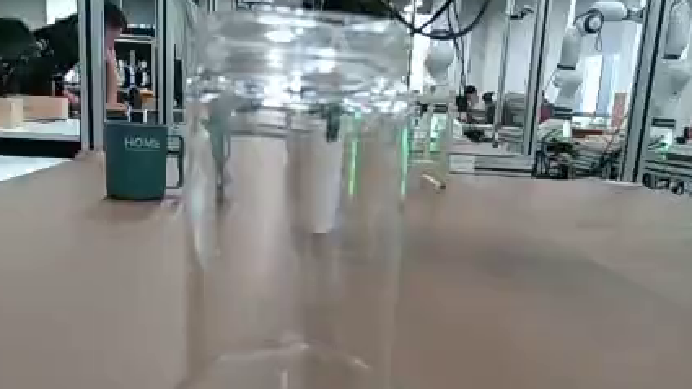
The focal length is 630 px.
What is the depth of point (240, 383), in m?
0.156
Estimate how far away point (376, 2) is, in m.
0.557
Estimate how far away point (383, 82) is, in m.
0.144
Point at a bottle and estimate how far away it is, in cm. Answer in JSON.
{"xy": [297, 95], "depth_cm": 14.0}
